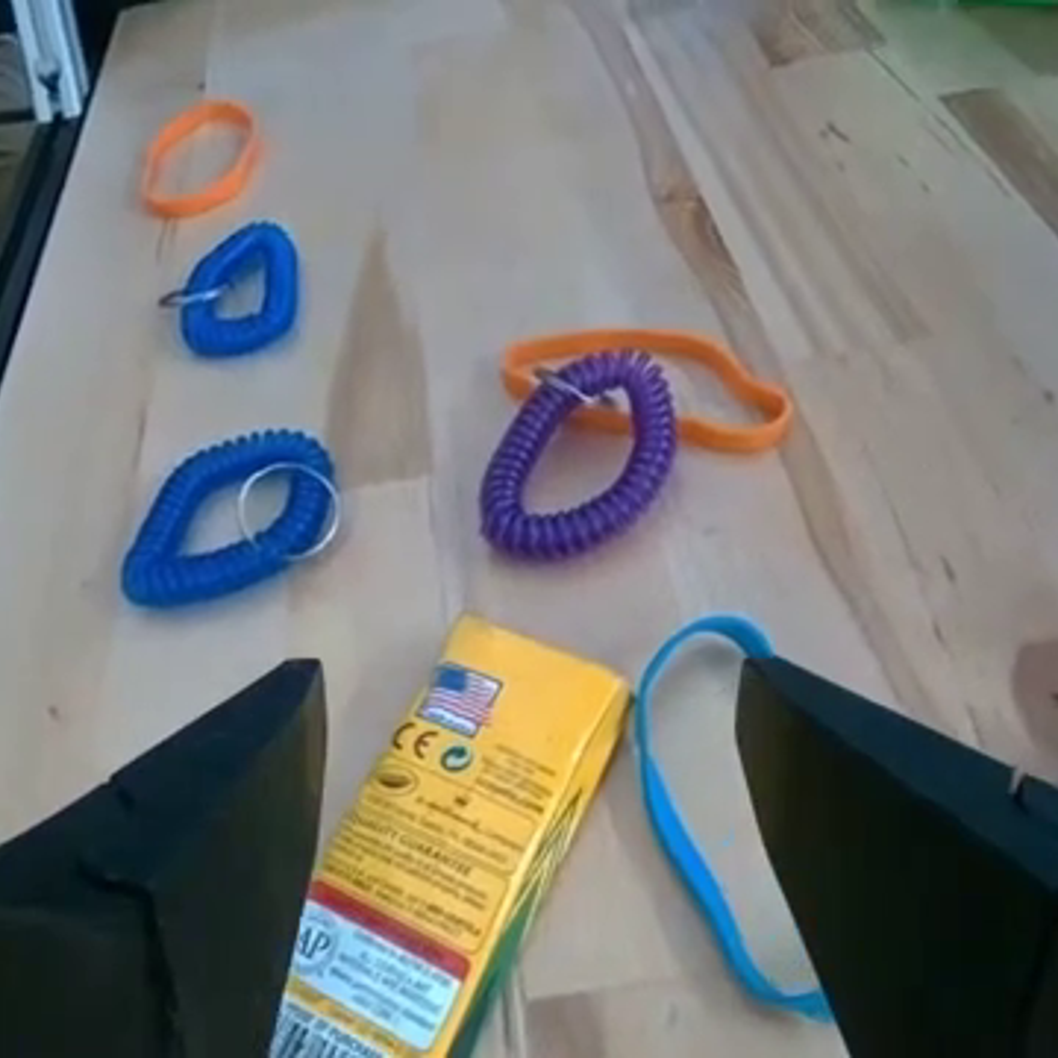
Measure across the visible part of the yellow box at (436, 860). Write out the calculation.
True size: about 3.8 cm
Edges: (345, 814), (533, 910)
Size in the image = sqrt((533 - 345)^2 + (910 - 814)^2) = 211 px
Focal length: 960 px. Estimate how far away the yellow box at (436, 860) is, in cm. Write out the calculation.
Distance from the camera = focal length * true size / size in the image = 960 * 3.8 / 211 = 17.3 cm
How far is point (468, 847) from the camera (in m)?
0.17
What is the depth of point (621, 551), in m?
0.22
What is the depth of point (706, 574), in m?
0.21
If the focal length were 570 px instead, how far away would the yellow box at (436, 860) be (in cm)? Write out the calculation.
Distance from the camera = focal length * true size / size in the image = 570 * 3.8 / 211 = 10.3 cm
